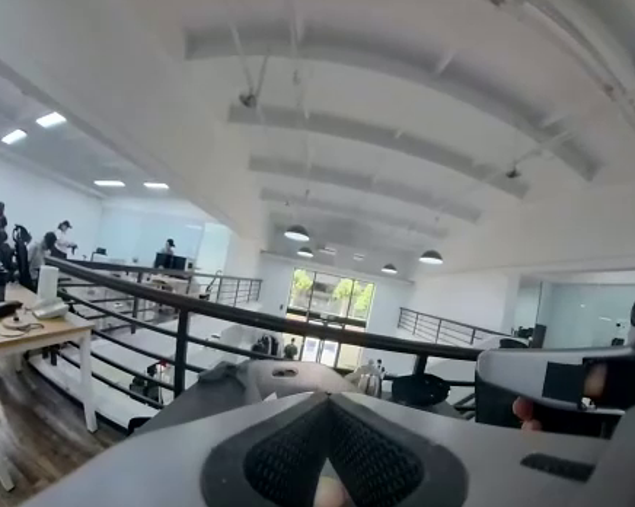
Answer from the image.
sensor-to-basket at (280,379) distance - 1.9 feet.
depth of the surface at (393,321) - 22.8 feet.
deeper of the surface at (153,239) and the surface at (310,344) - The surface at (310,344).
the surface at (444,216) depth - 16.6 feet.
estimated depth of the surface at (334,318) - 23.0 feet.
the basket at (280,379) to the surface at (310,344) dist - 25.1 feet.
relative depth the surface at (395,292) wrt the surface at (482,213) - 8.6 feet.
